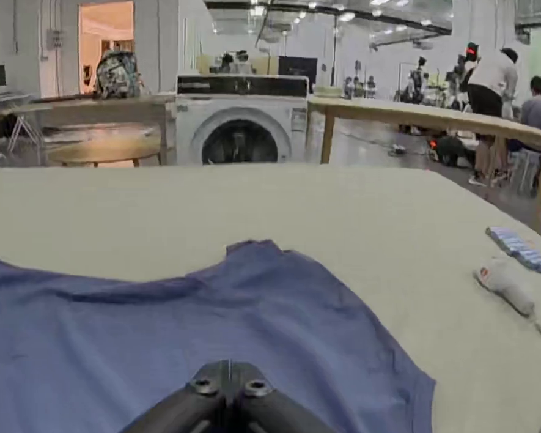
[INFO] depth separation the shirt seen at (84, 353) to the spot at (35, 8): 13.3 feet
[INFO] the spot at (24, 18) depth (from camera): 14.4 feet
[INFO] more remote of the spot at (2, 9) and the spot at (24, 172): the spot at (2, 9)
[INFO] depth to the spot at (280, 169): 3.4 feet
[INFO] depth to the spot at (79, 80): 18.6 feet
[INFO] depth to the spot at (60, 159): 5.3 feet
